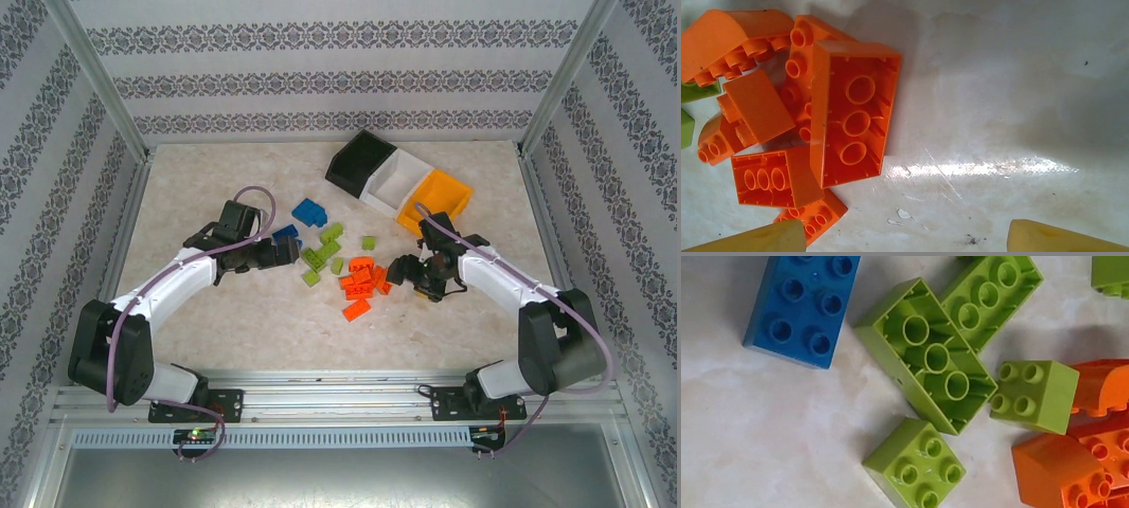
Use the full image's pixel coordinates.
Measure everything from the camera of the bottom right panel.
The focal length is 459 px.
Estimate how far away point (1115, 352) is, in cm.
27.5
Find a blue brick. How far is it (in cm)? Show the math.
Position in the image: (807, 279)
Opposite edges: (767, 264), (851, 290)
Apparent span = √((851 − 767)² + (290 − 264)²) = 88 px
Real span ≈ 3.4 cm
Distance from the camera = focal length × real span / apparent span = 459 × 3.4 / 88 = 17.7 cm
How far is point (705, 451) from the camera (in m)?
0.18
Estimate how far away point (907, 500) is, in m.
0.19
